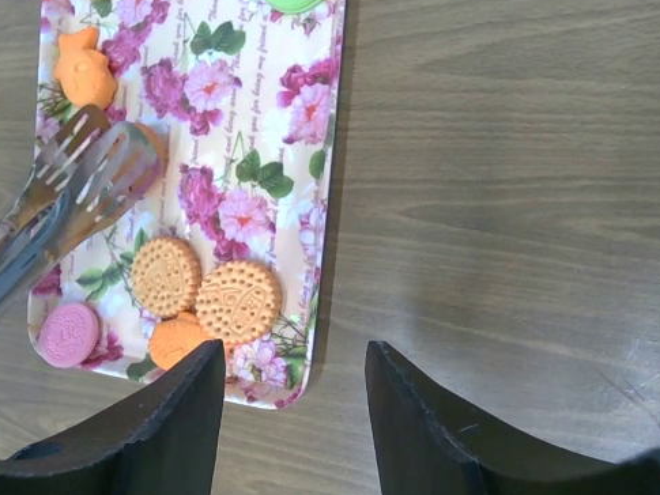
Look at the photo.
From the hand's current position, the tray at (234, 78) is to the left.
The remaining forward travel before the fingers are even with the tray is 8 inches.
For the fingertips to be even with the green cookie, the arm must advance 9 inches.
